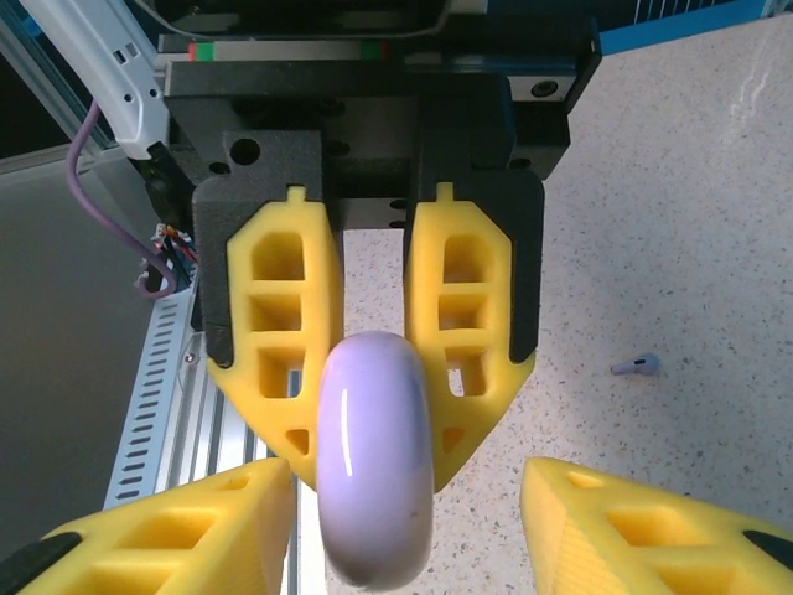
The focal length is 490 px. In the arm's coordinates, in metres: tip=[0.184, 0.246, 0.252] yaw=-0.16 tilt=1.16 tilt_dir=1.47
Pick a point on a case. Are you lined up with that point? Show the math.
Case: pixel (374, 466)
Going straight down, the gripper lands at: (405, 482)
Error right in the image ~ -0.004 m
Error up in the image ~ -0.002 m
Image right, in the arm's axes = (cos(yaw), sin(yaw)) = (cos(-0.16), sin(-0.16)) = (0.987, -0.159)
Image up, in the arm's axes = (-sin(yaw), cos(yaw)) = (0.159, 0.987)
Move = error right * image right + error up * image up = -0.004 * (0.987, -0.159) + (-0.002) * (0.159, 0.987) = (-0.004, -0.001) m
Goal = tip + move = (0.184, 0.246) + (-0.004, -0.001) = (0.180, 0.245) m
Distance to move = sqrt((-0.004)**2 + (-0.001)**2) = 0.004 m
Lined up (within 0.02 m)? 0.004 < 0.02, so yes
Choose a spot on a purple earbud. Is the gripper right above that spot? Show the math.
Purple earbud: pixel (636, 365)
Going straight down, the gripper lands at: (405, 482)
Error right in the image ~ 0.136 m
Error up in the image ~ 0.155 m
Image right, in the arm's axes = (cos(yaw), sin(yaw)) = (cos(-0.16), sin(-0.16)) = (0.987, -0.159)
Image up, in the arm's axes = (-sin(yaw), cos(yaw)) = (0.159, 0.987)
Move = error right * image right + error up * image up = 0.136 * (0.987, -0.159) + 0.155 * (0.159, 0.987) = (0.159, 0.131) m
Goal = tip + move = (0.184, 0.246) + (0.159, 0.131) = (0.343, 0.377) m
Distance to move = sqrt(0.159**2 + 0.131**2) = 0.206 m
Lined up (within 0.02 m)? 0.206 >= 0.02, so no
